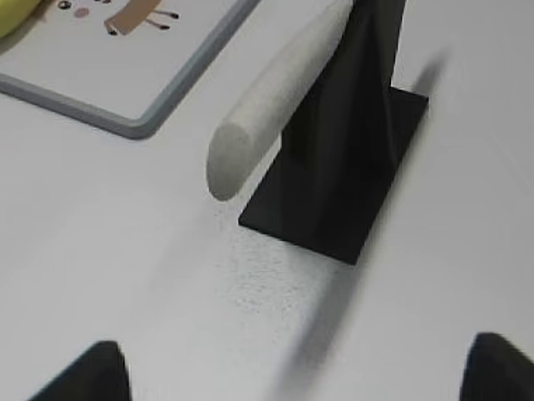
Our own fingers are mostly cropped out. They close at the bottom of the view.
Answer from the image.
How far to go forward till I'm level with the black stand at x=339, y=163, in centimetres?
It's 29.6 centimetres.
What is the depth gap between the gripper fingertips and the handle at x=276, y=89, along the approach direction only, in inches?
About 7.4 inches along the axis.
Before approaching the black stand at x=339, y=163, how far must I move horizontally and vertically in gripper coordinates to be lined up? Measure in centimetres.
The alignment correction needed for the black stand at x=339, y=163 in the gripper's frame is 2.9 centimetres to the right and 5.0 centimetres down.
